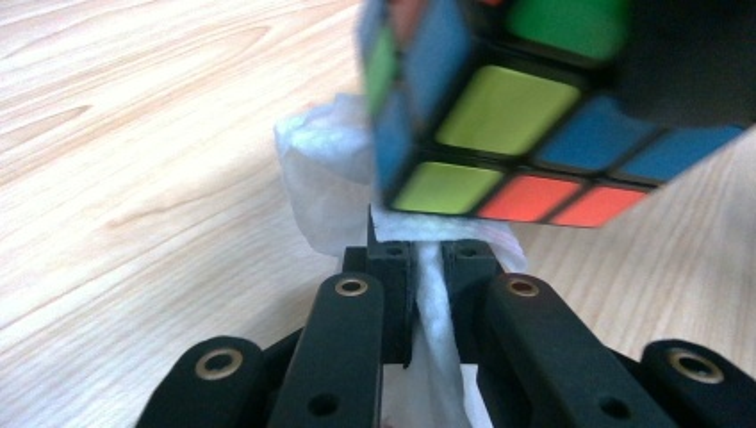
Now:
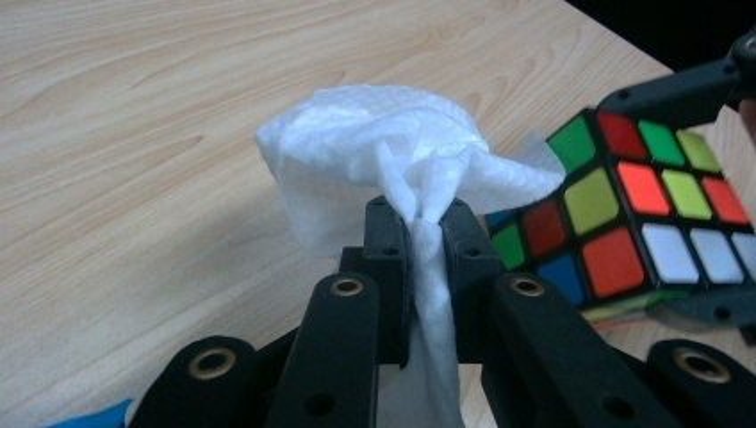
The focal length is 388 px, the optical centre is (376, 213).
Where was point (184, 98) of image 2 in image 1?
[70, 67]
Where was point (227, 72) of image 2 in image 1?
[126, 35]
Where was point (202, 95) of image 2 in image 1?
[92, 62]
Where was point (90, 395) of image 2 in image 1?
out of view
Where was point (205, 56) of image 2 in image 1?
[101, 20]
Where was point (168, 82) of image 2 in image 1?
[51, 50]
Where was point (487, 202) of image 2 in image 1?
hidden
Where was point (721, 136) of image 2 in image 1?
hidden
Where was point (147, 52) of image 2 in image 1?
[27, 19]
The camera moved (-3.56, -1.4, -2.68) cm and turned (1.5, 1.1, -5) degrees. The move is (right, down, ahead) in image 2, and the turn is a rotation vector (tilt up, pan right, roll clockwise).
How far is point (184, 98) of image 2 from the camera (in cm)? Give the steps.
Same point in image 1: (70, 67)
Lens distortion: small
Without the rotation = (70, 67) rotated by (-1.5, -1.1, 5) degrees = (75, 50)
Disparity in x = 75 - 184 = -109 px
Pixels from centre = 75 - 376 = -301 px
Depth = (focal length · move right - pixels from centre · move ahead) / disparity = (388 · (-3.56) - (-301) · (-2.68)) / (-109) = (-1381.28 - 806.68) / (-109) = -2187.96 / (-109) = 20.1 cm
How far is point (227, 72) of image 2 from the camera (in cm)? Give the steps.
Same point in image 1: (126, 35)
Lens distortion: small
Without the rotation = (126, 35) rotated by (-1.5, -1.1, 5) degrees = (135, 24)
Disparity in x = 135 - 227 = -92 px
Pixels from centre = 135 - 376 = -241 px
Depth = (focal length · move right - pixels from centre · move ahead) / disparity = (388 · (-3.56) - (-241) · (-2.68)) / (-92) = (-1381.28 - 645.88) / (-92) = -2027.16 / (-92) = 22.0 cm
